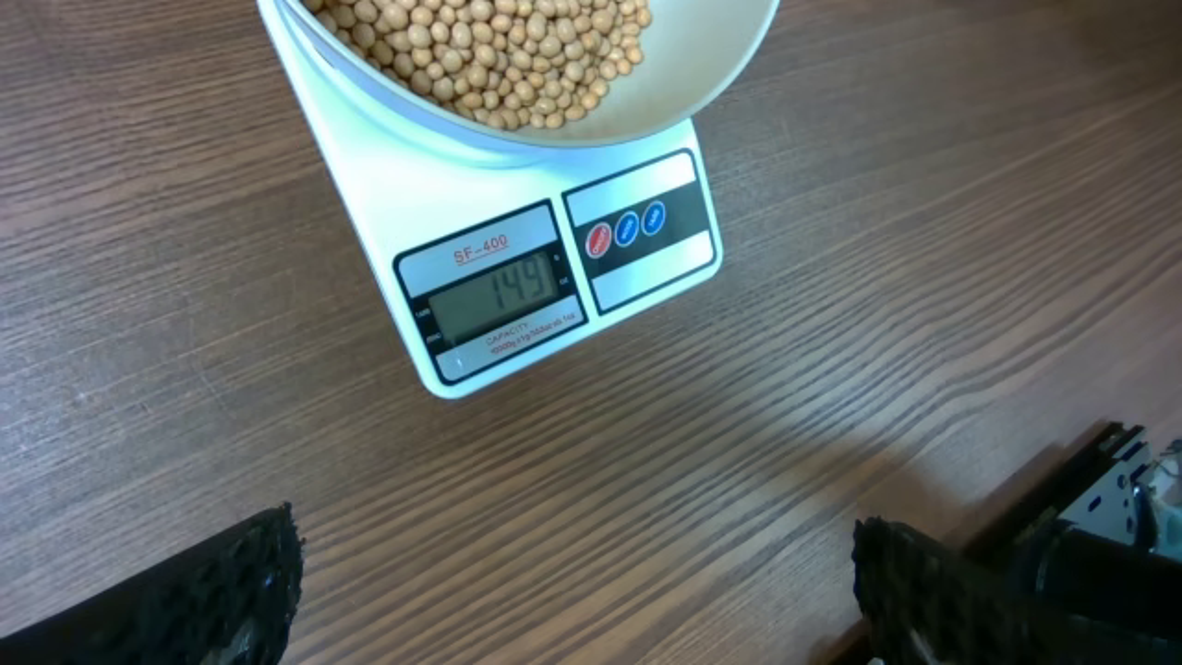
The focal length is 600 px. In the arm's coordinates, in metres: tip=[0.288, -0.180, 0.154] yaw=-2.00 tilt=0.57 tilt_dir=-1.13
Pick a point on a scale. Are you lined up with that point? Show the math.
Scale: pixel (530, 241)
Going straight down, the gripper lands at: (435, 402)
Gap right in the image: about 0.034 m
Gap up in the image: about 0.067 m
Image right, in the arm's axes = (cos(yaw), sin(yaw)) = (cos(-2.00), sin(-2.00)) = (-0.416, -0.909)
Image up, in the arm's axes = (-sin(yaw), cos(yaw)) = (0.909, -0.416)
Move = gap right * image right + gap up * image up = 0.034 * (-0.416, -0.909) + 0.067 * (0.909, -0.416) = (0.047, -0.059) m
Goal = tip + move = (0.288, -0.180) + (0.047, -0.059) = (0.335, -0.239) m
Length of the move = sqrt(0.047^2 + (-0.059)^2) = 0.075 m
Lined up (within 0.02 m)? 0.075 >= 0.02, so no
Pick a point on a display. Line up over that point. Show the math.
Display: pixel (482, 303)
Going straight down, the gripper lands at: (435, 402)
Gap right in the image: about 0.015 m
Gap up in the image: about 0.041 m
Image right, in the arm's axes = (cos(yaw), sin(yaw)) = (cos(-2.00), sin(-2.00)) = (-0.416, -0.909)
Image up, in the arm's axes = (-sin(yaw), cos(yaw)) = (0.909, -0.416)
Move = gap right * image right + gap up * image up = 0.015 * (-0.416, -0.909) + 0.041 * (0.909, -0.416) = (0.031, -0.031) m
Goal = tip + move = (0.288, -0.180) + (0.031, -0.031) = (0.319, -0.211) m
Length of the move = sqrt(0.031^2 + (-0.031)^2) = 0.044 m
Lined up to begin with (within 0.02 m)? 0.044 >= 0.02, so no
